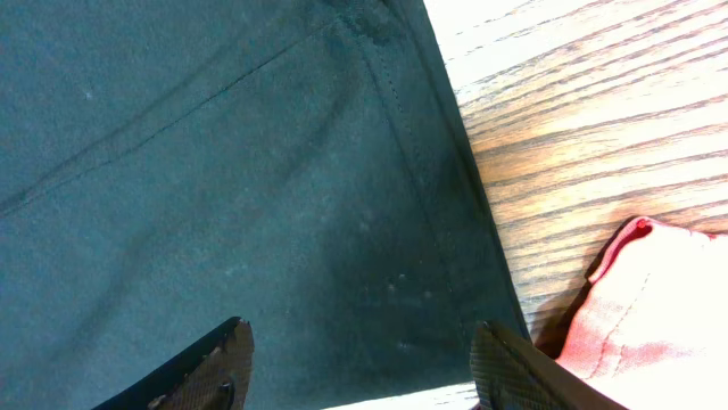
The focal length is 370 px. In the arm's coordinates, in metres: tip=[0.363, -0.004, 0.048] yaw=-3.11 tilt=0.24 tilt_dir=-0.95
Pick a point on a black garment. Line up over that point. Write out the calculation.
Black garment: at (239, 172)
Spot straight below the gripper: (380, 258)
Error right in the picture ≈ -0.059 m
Error up in the picture ≈ 0.034 m
Picture right, in the arm's axes = (cos(yaw), sin(yaw)) = (cos(-3.11), sin(-3.11)) = (-1.000, -0.032)
Picture up, in the arm's axes = (-sin(yaw), cos(yaw)) = (0.032, -1.000)
Move = error right * picture right + error up * picture up = -0.059 * (-1.000, -0.032) + 0.034 * (0.032, -1.000) = (0.060, -0.032) m
Target = tip + move = (0.363, -0.004) + (0.060, -0.032) = (0.423, -0.036) m
Distance to move = sqrt(0.060^2 + (-0.032)^2) = 0.068 m
Lined up already (within 0.02 m)? 0.068 >= 0.02, so no
